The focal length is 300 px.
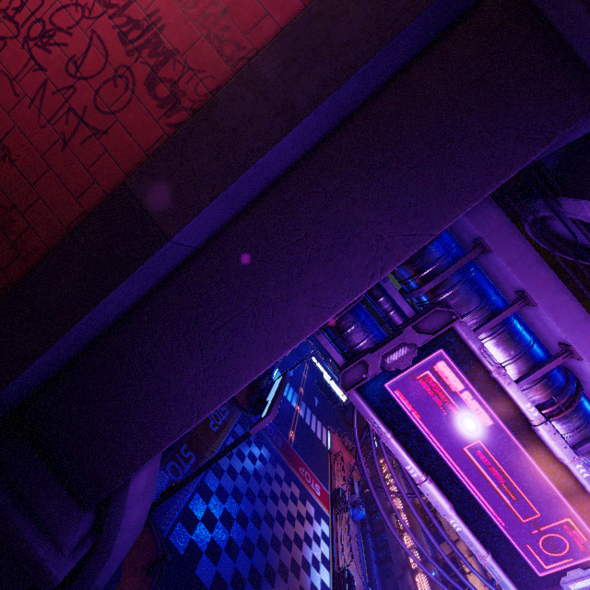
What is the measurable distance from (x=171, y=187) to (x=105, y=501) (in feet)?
24.3

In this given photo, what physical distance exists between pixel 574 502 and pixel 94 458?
10455 mm

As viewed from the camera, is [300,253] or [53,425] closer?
[300,253]

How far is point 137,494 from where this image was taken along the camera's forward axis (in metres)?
6.77

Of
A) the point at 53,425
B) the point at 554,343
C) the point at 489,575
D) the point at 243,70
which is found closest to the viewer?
the point at 243,70

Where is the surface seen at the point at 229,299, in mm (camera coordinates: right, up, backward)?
(-1331, -84, -5957)

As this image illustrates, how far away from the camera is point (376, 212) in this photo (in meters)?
5.57

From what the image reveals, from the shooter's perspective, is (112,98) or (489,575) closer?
(112,98)

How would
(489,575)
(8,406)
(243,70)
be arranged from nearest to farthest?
(243,70) < (8,406) < (489,575)

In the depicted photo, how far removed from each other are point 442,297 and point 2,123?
31.1ft

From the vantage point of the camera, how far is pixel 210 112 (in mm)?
4602

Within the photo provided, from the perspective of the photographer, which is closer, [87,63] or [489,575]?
[87,63]

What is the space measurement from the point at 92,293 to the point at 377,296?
679cm

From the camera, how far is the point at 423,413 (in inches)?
267

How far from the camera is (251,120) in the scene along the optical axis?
4.54 metres

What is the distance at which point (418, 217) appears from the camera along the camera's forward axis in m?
5.49

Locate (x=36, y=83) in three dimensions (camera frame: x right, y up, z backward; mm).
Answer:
(-4564, 3734, -5207)

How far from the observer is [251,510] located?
57.7 ft

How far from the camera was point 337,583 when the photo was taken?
19.0 metres

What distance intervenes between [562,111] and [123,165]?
7701 millimetres

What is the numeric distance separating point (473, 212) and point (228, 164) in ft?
17.3

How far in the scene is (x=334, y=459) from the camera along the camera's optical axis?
32.5 meters

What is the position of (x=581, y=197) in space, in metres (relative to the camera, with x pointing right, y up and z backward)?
(5.91, 2.01, -6.09)
